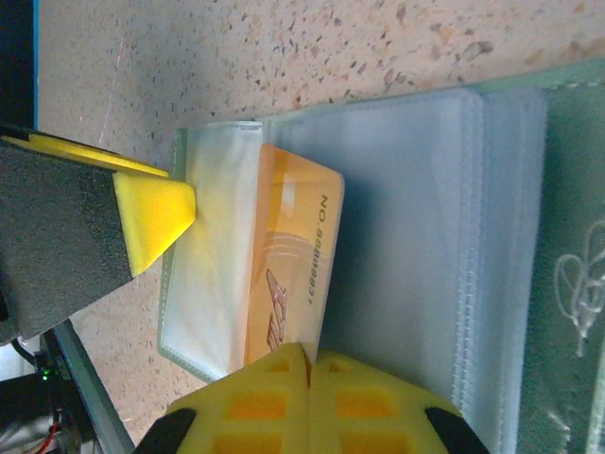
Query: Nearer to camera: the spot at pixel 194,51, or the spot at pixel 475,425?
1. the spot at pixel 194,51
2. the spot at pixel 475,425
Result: 2
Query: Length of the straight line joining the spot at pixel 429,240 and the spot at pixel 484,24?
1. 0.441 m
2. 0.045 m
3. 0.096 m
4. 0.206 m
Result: 2
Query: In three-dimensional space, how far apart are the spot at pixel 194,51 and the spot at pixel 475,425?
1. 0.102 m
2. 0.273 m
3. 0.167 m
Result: 3
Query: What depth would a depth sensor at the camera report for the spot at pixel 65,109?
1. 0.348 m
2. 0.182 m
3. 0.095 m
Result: 1
